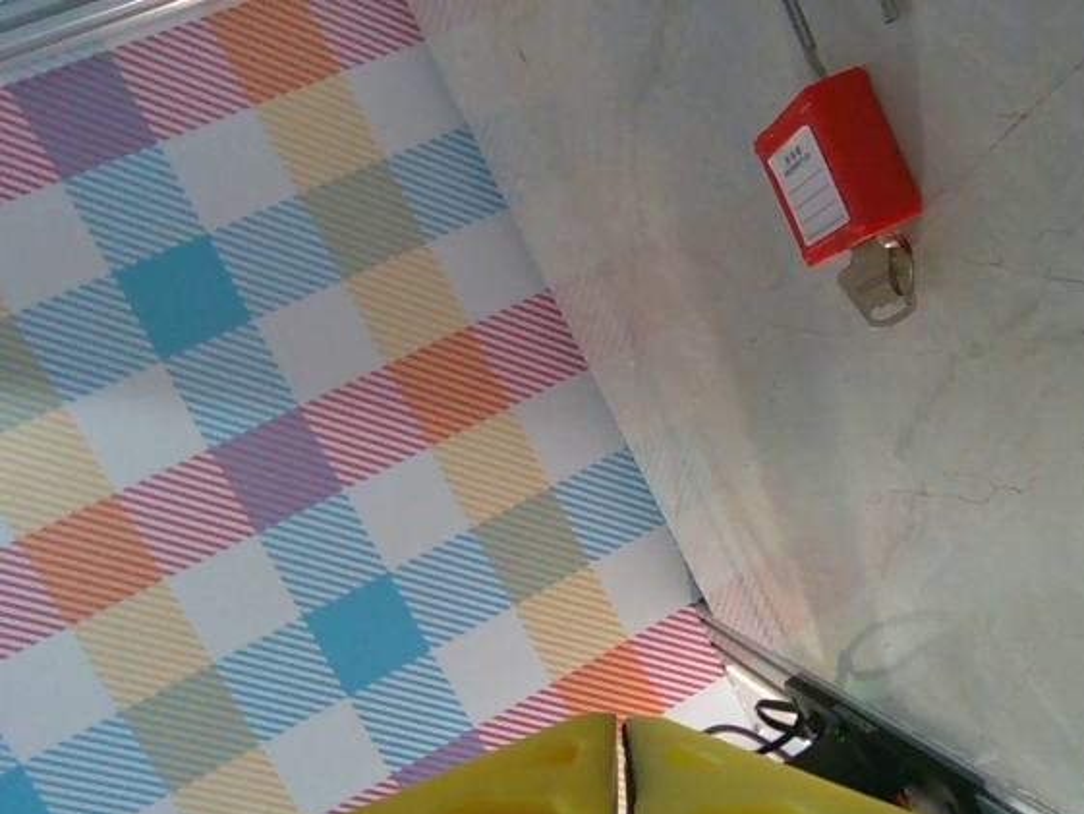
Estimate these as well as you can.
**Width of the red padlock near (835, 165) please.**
That'd be about 0.039 meters.

